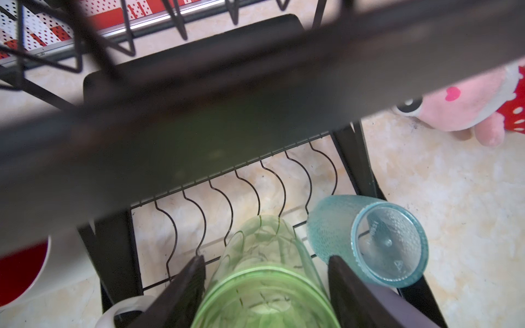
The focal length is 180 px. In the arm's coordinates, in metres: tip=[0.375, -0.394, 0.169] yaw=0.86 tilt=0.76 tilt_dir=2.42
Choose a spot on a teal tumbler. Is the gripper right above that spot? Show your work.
Teal tumbler: pixel (369, 238)
Where the gripper would land: (263, 239)
Gap right in the picture: about 0.078 m
Gap up in the picture: about 0.009 m
Picture right, in the arm's axes = (cos(yaw), sin(yaw)) = (cos(0.86), sin(0.86)) = (0.652, 0.758)
Picture up, in the arm's axes = (-sin(yaw), cos(yaw)) = (-0.758, 0.652)
Move = gap right * picture right + gap up * picture up = 0.078 * (0.652, 0.758) + 0.009 * (-0.758, 0.652) = (0.044, 0.065) m
Target = tip + move = (0.375, -0.394) + (0.044, 0.065) = (0.419, -0.329) m
Distance to move = sqrt(0.044^2 + 0.065^2) = 0.078 m
Lined up (within 0.02 m)? 0.078 >= 0.02, so no
